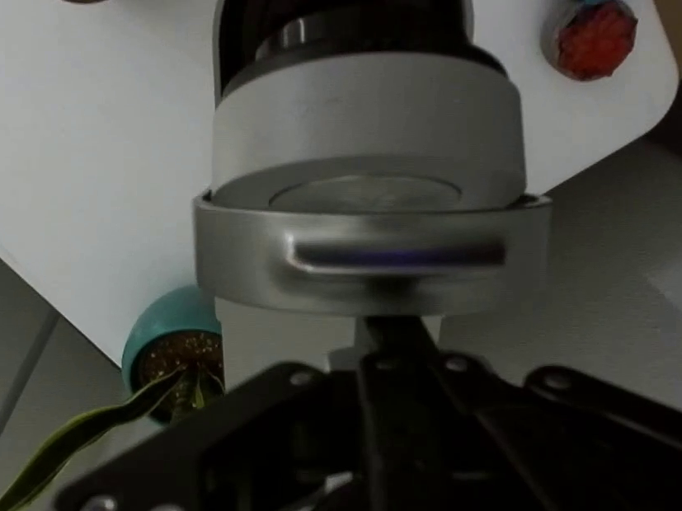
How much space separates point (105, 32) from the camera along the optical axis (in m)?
0.50

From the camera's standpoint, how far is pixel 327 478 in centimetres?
12.4

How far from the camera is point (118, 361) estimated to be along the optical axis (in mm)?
672

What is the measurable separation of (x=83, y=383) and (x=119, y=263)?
0.61 metres

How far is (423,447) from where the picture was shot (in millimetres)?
94

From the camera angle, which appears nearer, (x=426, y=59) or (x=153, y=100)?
(x=426, y=59)

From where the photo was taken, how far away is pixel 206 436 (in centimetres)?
9.9

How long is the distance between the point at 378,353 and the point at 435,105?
0.06 metres

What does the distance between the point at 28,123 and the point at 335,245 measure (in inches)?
19.72

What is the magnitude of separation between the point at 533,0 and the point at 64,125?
16.61 inches

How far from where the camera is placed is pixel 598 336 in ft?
2.39

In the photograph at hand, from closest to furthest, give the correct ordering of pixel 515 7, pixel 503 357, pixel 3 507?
1. pixel 3 507
2. pixel 515 7
3. pixel 503 357

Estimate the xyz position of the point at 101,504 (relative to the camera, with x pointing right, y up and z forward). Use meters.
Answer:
(-0.034, -0.035, 0.082)

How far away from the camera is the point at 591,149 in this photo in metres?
0.60

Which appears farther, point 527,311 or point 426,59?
point 527,311

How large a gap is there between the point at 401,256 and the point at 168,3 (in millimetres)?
445

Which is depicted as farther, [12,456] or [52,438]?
[12,456]

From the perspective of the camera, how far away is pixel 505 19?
531 mm

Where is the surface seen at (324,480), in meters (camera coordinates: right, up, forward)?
(-0.003, -0.046, 0.124)

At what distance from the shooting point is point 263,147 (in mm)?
139

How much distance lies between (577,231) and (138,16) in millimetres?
635

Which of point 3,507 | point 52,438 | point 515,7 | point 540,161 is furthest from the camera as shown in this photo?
point 540,161

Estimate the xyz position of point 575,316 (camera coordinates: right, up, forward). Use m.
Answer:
(0.282, -0.075, 0.765)
